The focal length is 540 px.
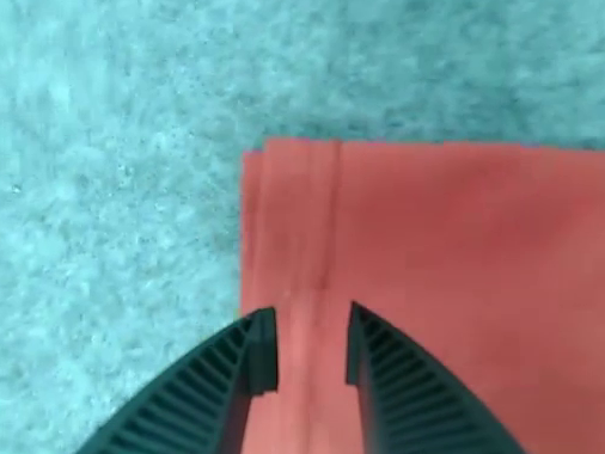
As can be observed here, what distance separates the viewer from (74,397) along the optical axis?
15.9 cm

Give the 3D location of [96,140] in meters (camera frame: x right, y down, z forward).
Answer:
(-0.057, -0.024, 0.151)

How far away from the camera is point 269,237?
14.9cm

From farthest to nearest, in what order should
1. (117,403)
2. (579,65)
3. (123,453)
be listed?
(117,403) → (579,65) → (123,453)

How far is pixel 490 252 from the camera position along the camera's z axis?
143 mm

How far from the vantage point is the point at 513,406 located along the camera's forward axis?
14.6 centimetres

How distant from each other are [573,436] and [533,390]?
0.65 inches

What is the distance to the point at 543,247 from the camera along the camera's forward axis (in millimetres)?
142

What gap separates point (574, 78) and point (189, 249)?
0.111 metres

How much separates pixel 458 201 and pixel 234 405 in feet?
0.259

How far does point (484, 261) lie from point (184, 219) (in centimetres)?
8.3

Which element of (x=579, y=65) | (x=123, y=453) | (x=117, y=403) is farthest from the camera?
(x=117, y=403)

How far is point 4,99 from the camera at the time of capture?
0.500ft

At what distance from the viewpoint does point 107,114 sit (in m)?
0.150

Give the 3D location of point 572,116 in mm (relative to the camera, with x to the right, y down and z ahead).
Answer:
(69, -28, 139)

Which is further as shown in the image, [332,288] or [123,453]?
[332,288]

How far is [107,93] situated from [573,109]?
0.124 meters

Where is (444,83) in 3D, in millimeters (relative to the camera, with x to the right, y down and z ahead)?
(37, -38, 141)

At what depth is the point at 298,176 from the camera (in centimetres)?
14.6

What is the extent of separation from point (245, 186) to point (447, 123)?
0.057 meters

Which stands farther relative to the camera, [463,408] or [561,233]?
[561,233]

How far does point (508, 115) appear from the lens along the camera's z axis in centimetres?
14.0
